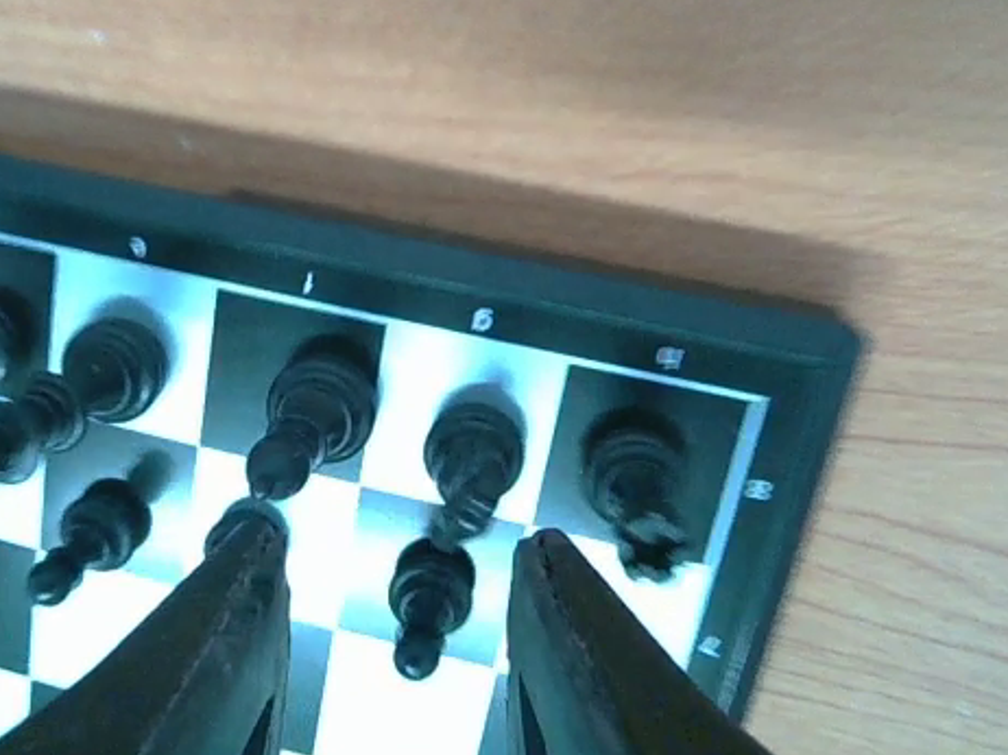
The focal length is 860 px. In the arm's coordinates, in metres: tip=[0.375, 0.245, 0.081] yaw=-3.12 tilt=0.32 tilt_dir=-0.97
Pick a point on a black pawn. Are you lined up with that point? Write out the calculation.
Black pawn: pixel (321, 402)
Going straight down, the gripper lands at: (468, 385)
Error right in the image: about -0.024 m
Error up in the image: about 0.000 m
Image right, in the arm's axes = (cos(yaw), sin(yaw)) = (cos(-3.12), sin(-3.12)) = (-1.000, -0.022)
Image up, in the arm's axes = (-sin(yaw), cos(yaw)) = (0.022, -1.000)
Move = error right * image right + error up * image up = -0.024 * (-1.000, -0.022) + 0.000 * (0.022, -1.000) = (0.024, 0.001) m
Goal = tip + move = (0.375, 0.245) + (0.024, 0.001) = (0.399, 0.246) m
Distance to move = sqrt(0.024^2 + 0.001^2) = 0.024 m
Lined up (within 0.02 m)? 0.024 >= 0.02, so no
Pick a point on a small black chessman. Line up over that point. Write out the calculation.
Small black chessman: pixel (31, 463)
Going straight down, the gripper lands at: (468, 385)
Error right in the image: about -0.061 m
Error up in the image: about -0.003 m
Image right, in the arm's axes = (cos(yaw), sin(yaw)) = (cos(-3.12), sin(-3.12)) = (-1.000, -0.022)
Image up, in the arm's axes = (-sin(yaw), cos(yaw)) = (0.022, -1.000)
Move = error right * image right + error up * image up = -0.061 * (-1.000, -0.022) + (-0.003) * (0.022, -1.000) = (0.061, 0.004) m
Goal = tip + move = (0.375, 0.245) + (0.061, 0.004) = (0.436, 0.249) m
Distance to move = sqrt(0.061^2 + 0.004^2) = 0.061 m
Already lined up (within 0.02 m)? 0.061 >= 0.02, so no
